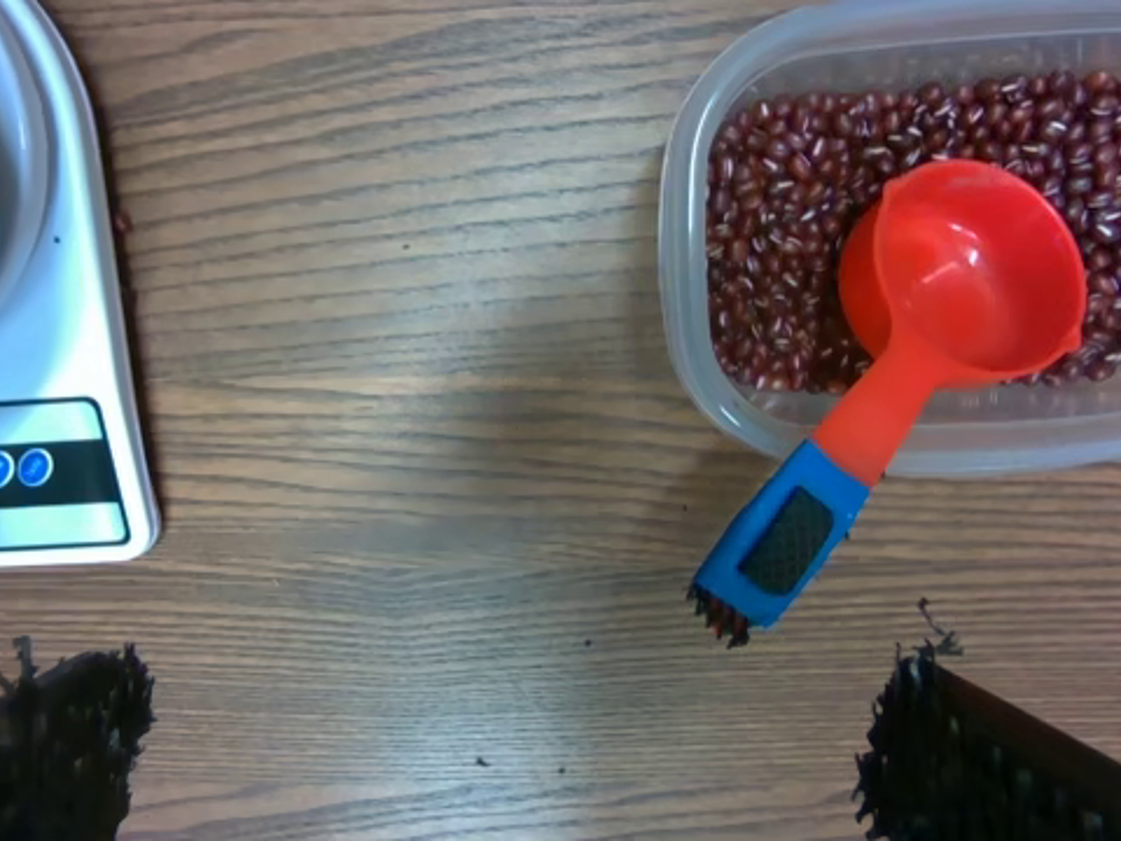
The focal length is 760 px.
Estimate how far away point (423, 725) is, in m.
0.295
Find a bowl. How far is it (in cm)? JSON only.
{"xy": [883, 45], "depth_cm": 18.5}
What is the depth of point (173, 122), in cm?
26.0
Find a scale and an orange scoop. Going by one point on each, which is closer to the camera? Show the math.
Scale: at (1, 482), depth ≈ 26.5 cm
Orange scoop: at (961, 265), depth ≈ 22.2 cm
Comparison: 22.2 < 26.5
Closer to the camera: orange scoop
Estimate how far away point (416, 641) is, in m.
0.289
